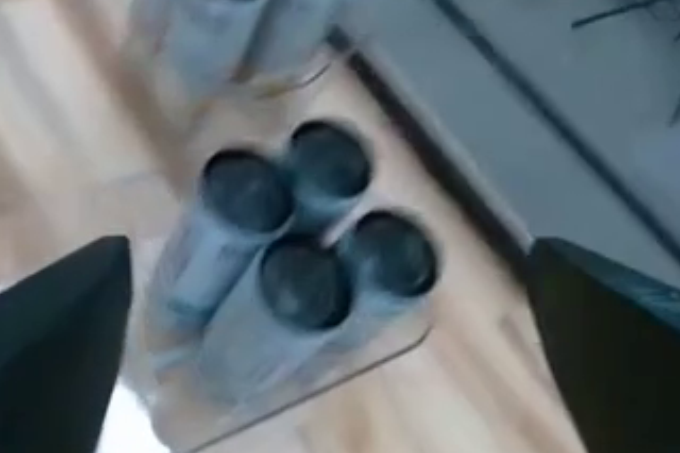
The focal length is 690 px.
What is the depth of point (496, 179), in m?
1.855
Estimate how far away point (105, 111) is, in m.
0.564
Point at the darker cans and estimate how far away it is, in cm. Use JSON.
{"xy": [287, 243], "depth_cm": 36.0}
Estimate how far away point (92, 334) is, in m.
0.088
